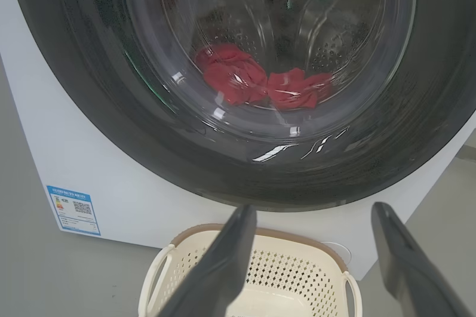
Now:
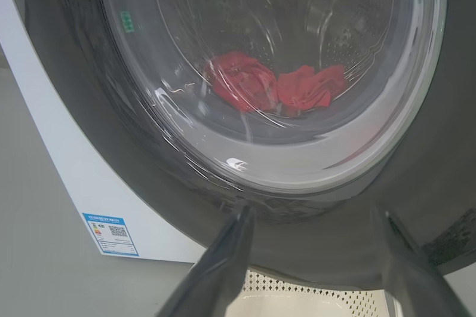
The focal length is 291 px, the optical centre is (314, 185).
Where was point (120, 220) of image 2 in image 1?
[87, 197]
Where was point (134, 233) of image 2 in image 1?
[100, 212]
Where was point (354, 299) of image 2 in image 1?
[315, 297]
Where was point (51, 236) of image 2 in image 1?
[5, 206]
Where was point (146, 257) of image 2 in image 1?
[107, 238]
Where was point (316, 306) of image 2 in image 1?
[278, 301]
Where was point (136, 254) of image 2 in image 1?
[98, 233]
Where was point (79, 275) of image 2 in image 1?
[34, 250]
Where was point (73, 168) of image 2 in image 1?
[44, 137]
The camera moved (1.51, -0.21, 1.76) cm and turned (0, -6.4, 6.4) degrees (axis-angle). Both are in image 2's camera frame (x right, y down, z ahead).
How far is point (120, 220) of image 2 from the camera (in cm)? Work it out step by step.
Match in image 1: (87, 197)
Lens distortion: too large to triangulate
Depth ≈ 48.6 cm
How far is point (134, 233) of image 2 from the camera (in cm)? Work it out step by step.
Match in image 1: (100, 212)
Lens distortion: too large to triangulate
Depth ≈ 50.9 cm
